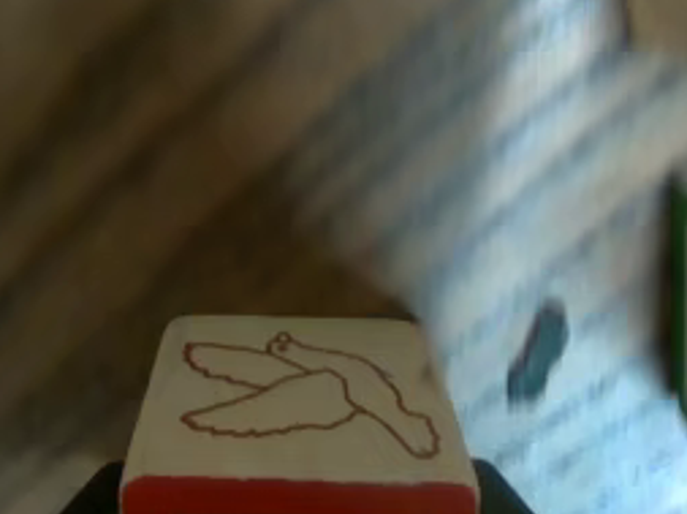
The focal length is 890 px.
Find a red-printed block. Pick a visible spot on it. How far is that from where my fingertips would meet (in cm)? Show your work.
Where the fingertips would meet: pixel (273, 509), depth ≈ 9.5 cm
Red-printed block: pixel (300, 490), depth ≈ 7.1 cm
Ahead = object depth − fingertip depth = 7.1 − 9.5 = -2.4 cm
Right of the fingertips ≈ 0.2 cm
Down from the fingertips ≈ -1.0 cm
Distance = √(ahead² + right² + down²) = √((-2.4)² + 0.2² + (-1.0)²) = 2.6 cm
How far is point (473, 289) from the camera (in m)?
0.099
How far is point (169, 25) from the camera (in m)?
0.091
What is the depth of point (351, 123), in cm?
9.3
